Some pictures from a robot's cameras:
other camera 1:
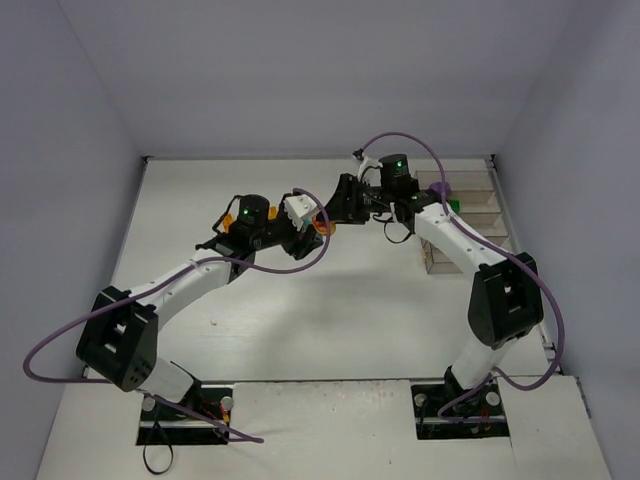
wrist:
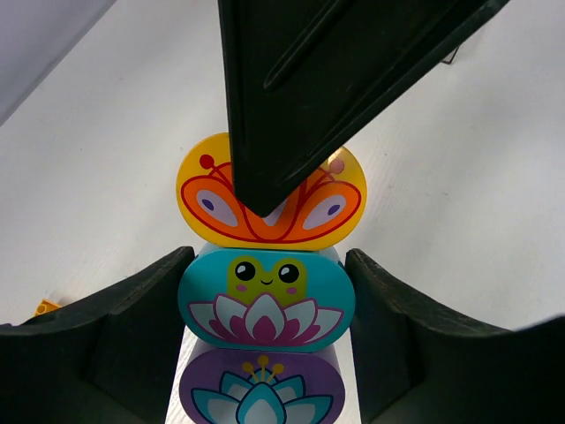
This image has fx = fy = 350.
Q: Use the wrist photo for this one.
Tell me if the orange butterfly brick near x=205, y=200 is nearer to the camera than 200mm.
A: Yep
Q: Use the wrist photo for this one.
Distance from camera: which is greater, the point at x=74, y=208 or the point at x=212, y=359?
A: That would be the point at x=74, y=208.
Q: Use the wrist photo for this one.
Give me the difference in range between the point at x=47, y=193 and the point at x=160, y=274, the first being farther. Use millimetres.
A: 253mm more distance.
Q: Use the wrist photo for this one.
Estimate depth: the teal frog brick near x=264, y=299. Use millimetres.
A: Somewhere near 118mm.
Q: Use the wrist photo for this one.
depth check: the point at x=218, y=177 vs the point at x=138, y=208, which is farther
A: The point at x=138, y=208 is farther.
